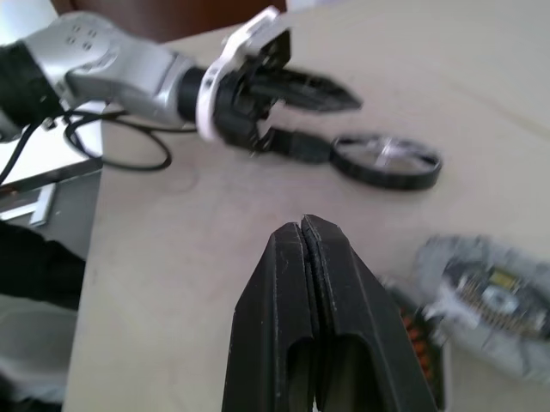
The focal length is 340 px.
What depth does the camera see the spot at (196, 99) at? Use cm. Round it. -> 27 centimetres
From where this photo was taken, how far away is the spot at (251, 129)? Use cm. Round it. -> 25 centimetres
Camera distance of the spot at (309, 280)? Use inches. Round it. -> 3 inches
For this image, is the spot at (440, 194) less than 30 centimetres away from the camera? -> yes
